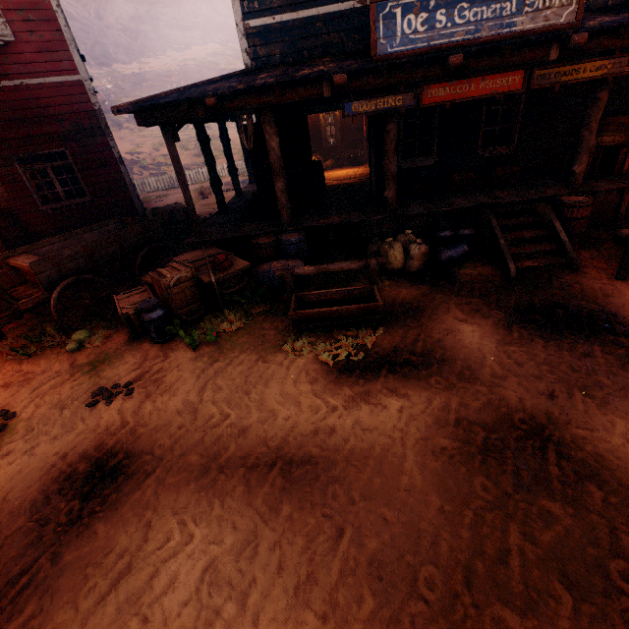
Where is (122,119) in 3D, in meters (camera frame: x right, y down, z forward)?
(-20.66, -20.97, 33.81)

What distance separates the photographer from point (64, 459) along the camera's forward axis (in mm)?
3875

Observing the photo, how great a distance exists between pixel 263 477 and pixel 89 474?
211cm

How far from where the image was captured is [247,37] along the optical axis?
23.2ft

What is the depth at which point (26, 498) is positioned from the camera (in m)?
3.49

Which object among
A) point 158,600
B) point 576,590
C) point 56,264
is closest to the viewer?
point 576,590

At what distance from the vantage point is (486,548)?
2555 millimetres

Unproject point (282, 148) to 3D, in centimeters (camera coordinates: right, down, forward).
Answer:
(-79, -412, 782)

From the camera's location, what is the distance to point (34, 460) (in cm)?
392

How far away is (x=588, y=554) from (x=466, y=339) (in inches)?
108

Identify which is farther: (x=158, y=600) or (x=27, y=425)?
(x=27, y=425)

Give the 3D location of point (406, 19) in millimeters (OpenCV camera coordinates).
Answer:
(1575, -5062, 5391)

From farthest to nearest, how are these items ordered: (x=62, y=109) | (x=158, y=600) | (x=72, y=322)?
(x=62, y=109), (x=72, y=322), (x=158, y=600)

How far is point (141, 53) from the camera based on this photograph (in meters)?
46.8

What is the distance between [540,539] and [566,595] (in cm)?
36

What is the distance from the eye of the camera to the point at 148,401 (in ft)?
14.9

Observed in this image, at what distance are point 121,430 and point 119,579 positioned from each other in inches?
71.6

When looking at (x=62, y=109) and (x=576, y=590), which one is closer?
(x=576, y=590)

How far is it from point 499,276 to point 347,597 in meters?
5.89

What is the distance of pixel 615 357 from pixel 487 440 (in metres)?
2.34

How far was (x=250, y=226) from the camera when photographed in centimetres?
797

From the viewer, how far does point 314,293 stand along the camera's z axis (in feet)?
18.4

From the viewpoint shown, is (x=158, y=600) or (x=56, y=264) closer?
(x=158, y=600)
